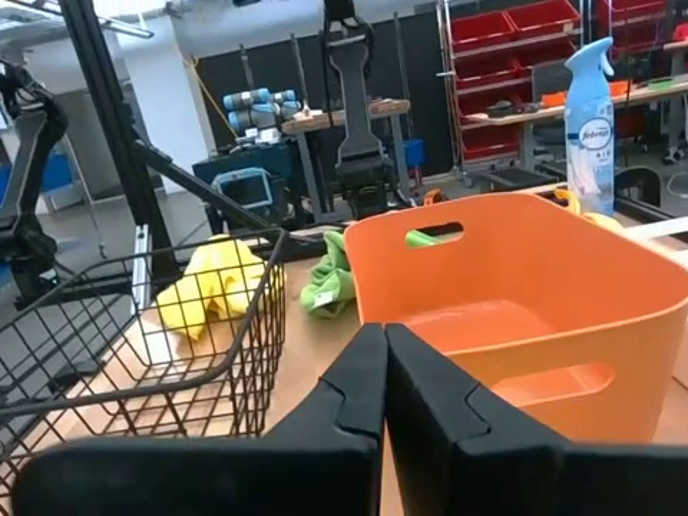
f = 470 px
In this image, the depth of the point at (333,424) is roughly 0.061 metres.
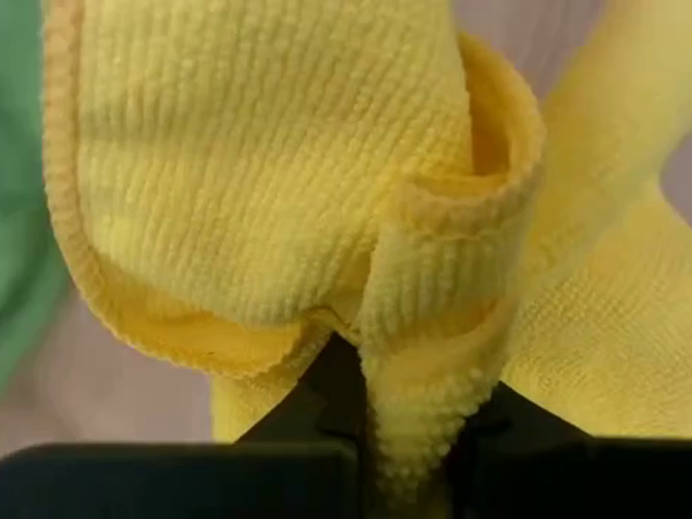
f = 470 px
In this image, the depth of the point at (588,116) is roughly 0.091 metres.
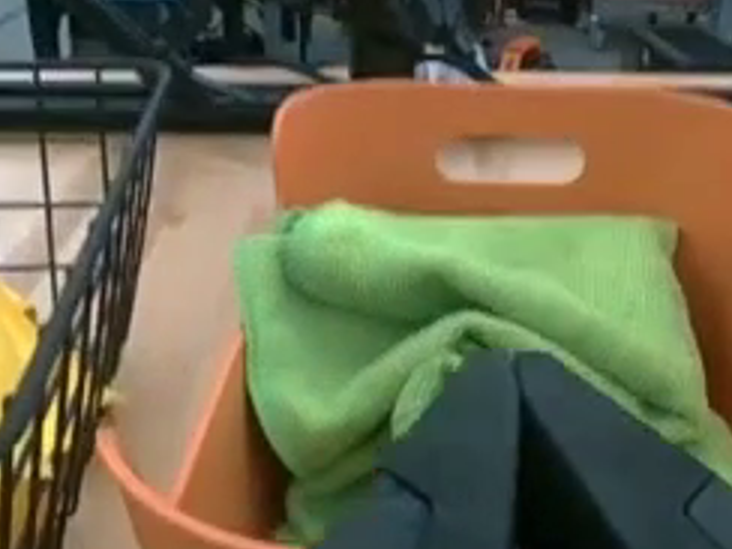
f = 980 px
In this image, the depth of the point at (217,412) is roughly 0.271 metres.
